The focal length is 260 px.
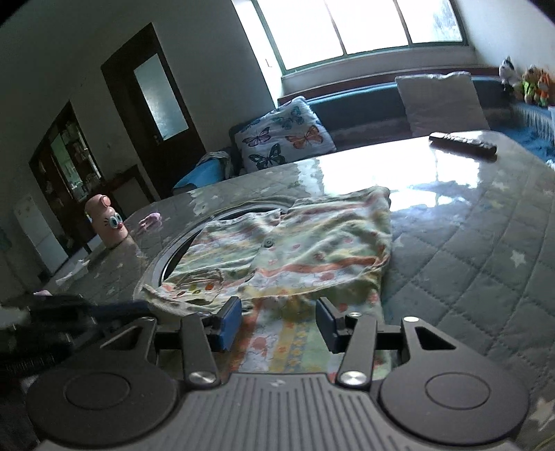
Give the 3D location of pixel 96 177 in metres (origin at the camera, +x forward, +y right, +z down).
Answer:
(2.739, -2.383, -0.842)

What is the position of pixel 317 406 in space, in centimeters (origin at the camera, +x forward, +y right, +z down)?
(4.7, 0.9, 3.6)

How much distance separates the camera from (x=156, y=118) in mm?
2474

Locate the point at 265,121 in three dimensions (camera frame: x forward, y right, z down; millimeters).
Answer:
(1701, -84, -844)

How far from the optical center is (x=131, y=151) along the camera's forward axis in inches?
97.02

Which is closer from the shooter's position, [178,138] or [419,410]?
[419,410]

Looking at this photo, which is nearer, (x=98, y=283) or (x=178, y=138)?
(x=98, y=283)

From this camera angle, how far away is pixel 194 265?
38.6cm

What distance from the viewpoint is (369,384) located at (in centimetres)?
5.4

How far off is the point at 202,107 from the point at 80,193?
326.3 cm

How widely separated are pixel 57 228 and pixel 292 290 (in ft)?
16.96

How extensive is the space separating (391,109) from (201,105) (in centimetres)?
157.5

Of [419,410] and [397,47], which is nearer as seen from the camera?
[419,410]

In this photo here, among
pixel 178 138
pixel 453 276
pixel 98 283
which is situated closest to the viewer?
pixel 453 276

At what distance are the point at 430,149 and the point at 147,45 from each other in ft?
8.74

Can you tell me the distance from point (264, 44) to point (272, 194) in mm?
2288

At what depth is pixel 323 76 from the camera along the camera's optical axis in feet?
6.92

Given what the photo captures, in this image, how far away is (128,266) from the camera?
47.7 cm

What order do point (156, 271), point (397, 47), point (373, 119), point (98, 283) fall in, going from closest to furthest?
point (156, 271)
point (98, 283)
point (373, 119)
point (397, 47)

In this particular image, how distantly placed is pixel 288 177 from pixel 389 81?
1.90m

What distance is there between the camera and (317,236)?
32.5cm

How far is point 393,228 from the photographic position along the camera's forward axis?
0.951 ft

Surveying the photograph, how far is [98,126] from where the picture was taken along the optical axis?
2.34 metres
